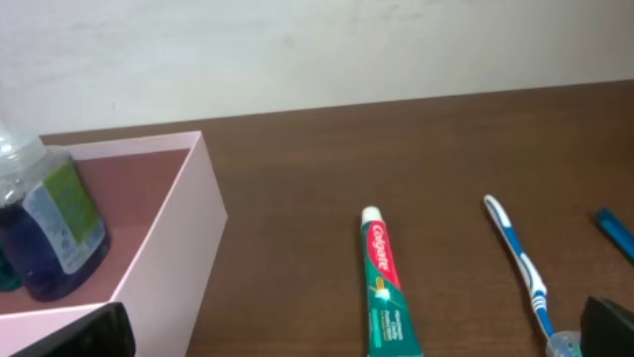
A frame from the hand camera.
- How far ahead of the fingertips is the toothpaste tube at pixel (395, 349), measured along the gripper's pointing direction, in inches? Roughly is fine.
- Looking down the gripper's axis, the fingertips are behind the toothpaste tube at pixel (395, 349) by 5 in.
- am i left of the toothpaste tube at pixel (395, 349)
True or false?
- true
